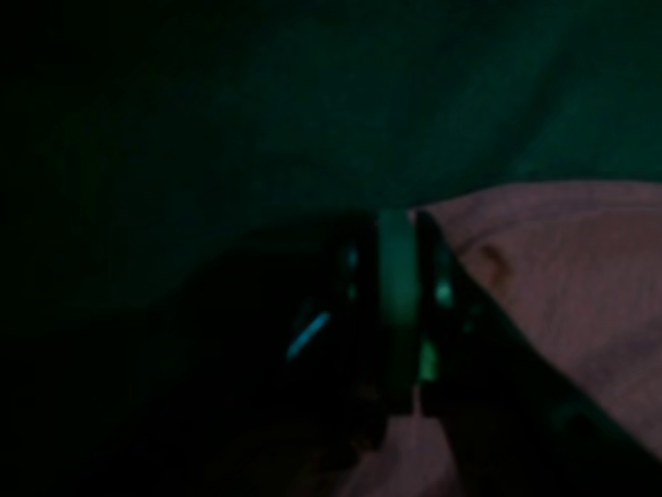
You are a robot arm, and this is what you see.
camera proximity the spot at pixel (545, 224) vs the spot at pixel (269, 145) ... the spot at pixel (269, 145)
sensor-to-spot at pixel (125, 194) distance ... 4.1 inches
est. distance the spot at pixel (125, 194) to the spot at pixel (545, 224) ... 4.3 inches
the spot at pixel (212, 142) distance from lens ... 4.2 inches
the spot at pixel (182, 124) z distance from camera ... 4.1 inches
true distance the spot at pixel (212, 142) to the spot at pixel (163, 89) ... 0.5 inches
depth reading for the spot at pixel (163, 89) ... 4.1 inches
